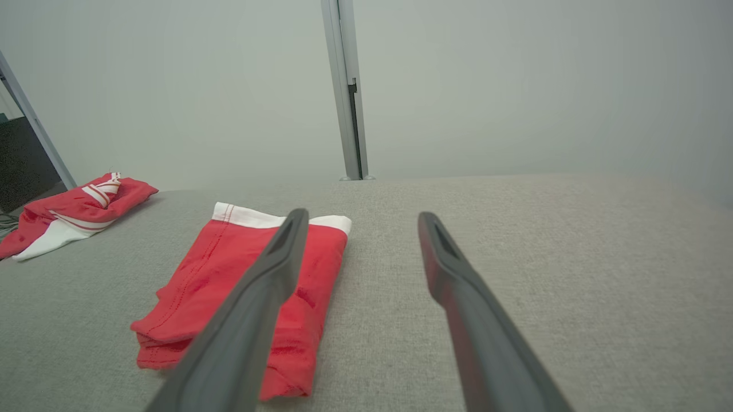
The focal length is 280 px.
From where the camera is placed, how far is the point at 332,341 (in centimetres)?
21.4

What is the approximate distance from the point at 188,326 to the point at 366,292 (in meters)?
0.14

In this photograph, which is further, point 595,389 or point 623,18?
point 623,18

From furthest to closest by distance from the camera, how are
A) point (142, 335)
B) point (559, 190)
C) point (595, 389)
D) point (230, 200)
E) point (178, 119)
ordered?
1. point (178, 119)
2. point (230, 200)
3. point (559, 190)
4. point (142, 335)
5. point (595, 389)

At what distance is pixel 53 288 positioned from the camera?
0.31m

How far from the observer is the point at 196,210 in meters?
0.44

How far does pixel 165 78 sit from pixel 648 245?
996mm

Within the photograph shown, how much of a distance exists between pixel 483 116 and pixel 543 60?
0.16 meters

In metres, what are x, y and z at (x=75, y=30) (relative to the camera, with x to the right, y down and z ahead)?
(-0.757, -0.454, 0.681)

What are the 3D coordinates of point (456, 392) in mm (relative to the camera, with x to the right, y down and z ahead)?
(59, 122, 177)

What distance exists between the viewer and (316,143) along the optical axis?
75.1 cm

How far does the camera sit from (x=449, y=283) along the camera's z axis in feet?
0.26

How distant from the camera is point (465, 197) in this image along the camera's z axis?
0.38 m

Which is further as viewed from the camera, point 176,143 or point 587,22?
point 176,143

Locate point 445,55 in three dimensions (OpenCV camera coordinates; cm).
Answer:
(17.8, -32.5, 61.1)

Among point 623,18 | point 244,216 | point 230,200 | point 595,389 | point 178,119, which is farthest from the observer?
point 178,119

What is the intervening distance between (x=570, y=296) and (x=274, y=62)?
71.8cm

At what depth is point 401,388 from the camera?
0.600 feet

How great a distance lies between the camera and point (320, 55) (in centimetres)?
64.5

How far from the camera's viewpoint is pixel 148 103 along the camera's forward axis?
2.481ft

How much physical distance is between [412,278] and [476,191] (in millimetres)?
201

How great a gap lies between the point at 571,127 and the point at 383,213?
0.57 metres

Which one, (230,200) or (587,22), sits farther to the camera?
(587,22)
